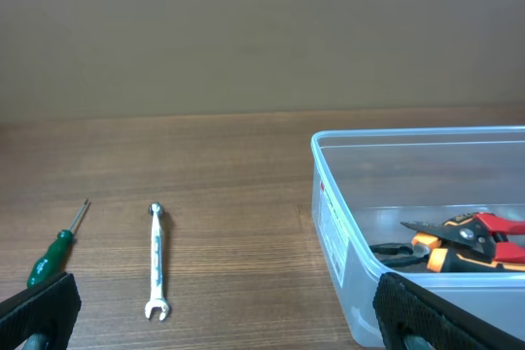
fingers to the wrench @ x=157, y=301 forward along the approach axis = 12.4 cm
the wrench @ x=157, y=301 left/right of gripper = left
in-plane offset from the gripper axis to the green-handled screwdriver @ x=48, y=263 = 17.3 cm to the left and 13.4 cm down
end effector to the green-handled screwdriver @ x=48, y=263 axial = 16.0 cm
